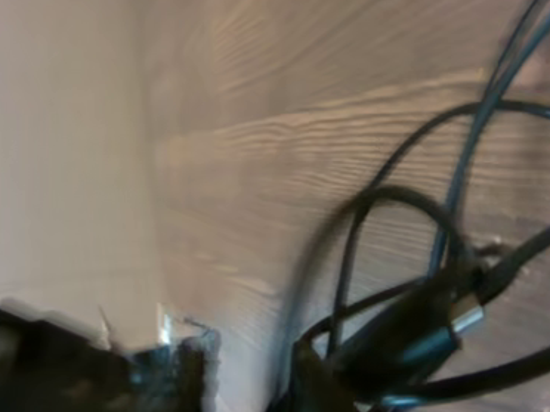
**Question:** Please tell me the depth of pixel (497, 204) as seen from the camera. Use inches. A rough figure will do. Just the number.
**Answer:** 9

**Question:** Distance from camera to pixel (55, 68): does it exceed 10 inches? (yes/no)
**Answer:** yes

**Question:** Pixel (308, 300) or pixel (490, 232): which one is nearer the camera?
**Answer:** pixel (490, 232)

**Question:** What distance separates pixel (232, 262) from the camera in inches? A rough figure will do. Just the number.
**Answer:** 22

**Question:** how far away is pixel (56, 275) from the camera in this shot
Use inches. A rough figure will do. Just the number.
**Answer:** 31

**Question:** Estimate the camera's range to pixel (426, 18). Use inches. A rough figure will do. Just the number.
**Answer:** 10

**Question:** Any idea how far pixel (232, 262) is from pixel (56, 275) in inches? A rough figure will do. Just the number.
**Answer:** 16

